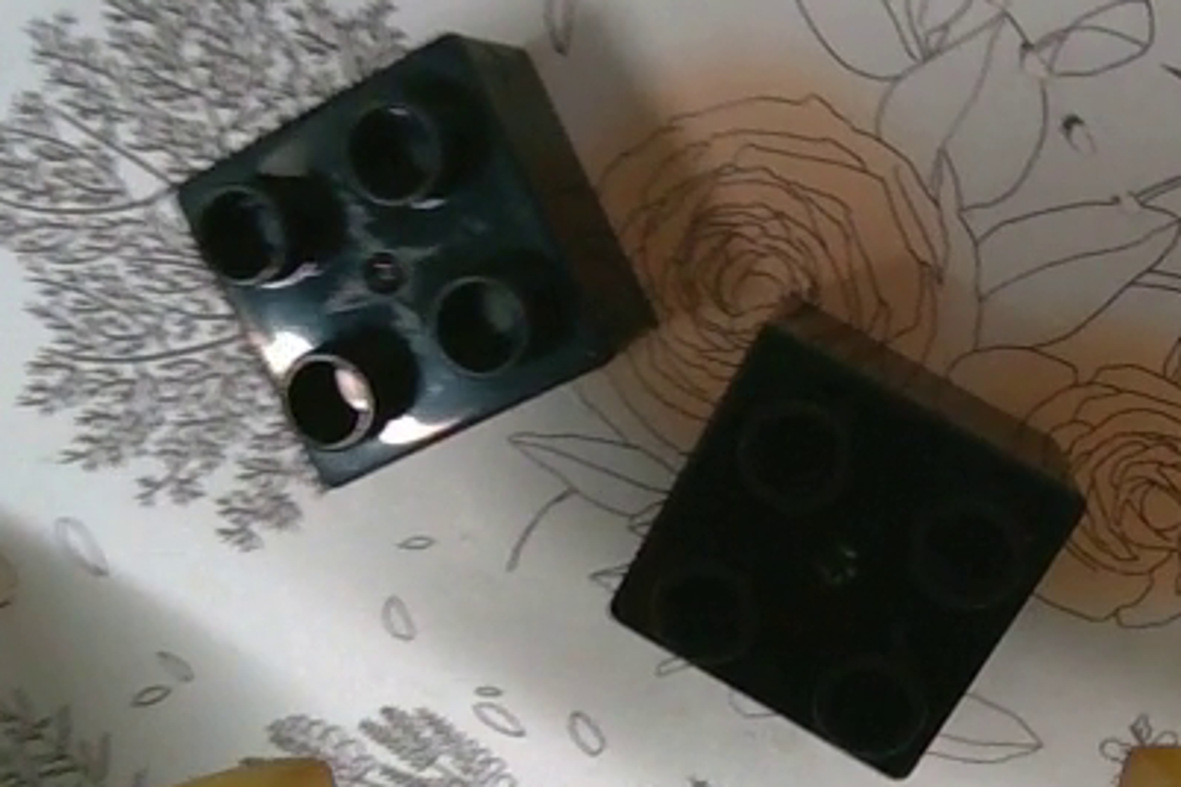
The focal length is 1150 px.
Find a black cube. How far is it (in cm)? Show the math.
Pixel: (856, 532)
Opposite edges: (698, 451), (1005, 630)
Size in pixels = sqrt((1005 - 698)^2 + (630 - 451)^2) = 355 px
Actual size ≈ 3.0 cm
Depth = focal length * actual size / size in pixels = 1150 * 3.0 / 355 = 9.7 cm
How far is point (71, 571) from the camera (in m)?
0.136
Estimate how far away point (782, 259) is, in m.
0.115
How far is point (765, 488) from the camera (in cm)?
9.4
